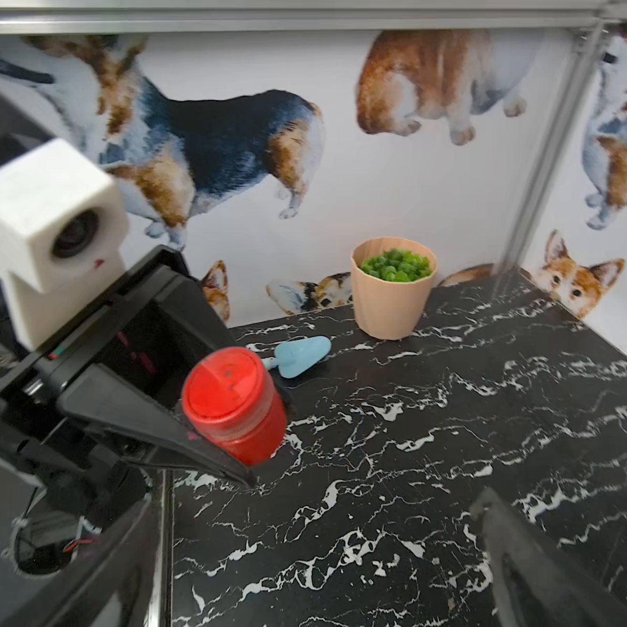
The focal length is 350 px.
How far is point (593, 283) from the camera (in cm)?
63.1
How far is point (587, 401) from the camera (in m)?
0.492
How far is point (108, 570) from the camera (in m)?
0.069
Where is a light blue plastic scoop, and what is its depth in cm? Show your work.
Pixel: (299, 353)
Endpoints: (277, 367), (322, 336)
Size in the image = √((322 − 277)² + (367 − 336)²) = 55 px
Physical size ≈ 8.3 cm
Distance from the camera = focal length × physical size / size in the image = 350 × 8.3 / 55 = 52.8 cm
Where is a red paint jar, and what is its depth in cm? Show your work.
Pixel: (233, 406)
Endpoints: (205, 357), (266, 459)
Size in the image = √((266 − 205)² + (459 − 357)²) = 119 px
Physical size ≈ 4.5 cm
Distance from the camera = focal length × physical size / size in the image = 350 × 4.5 / 119 = 13.2 cm
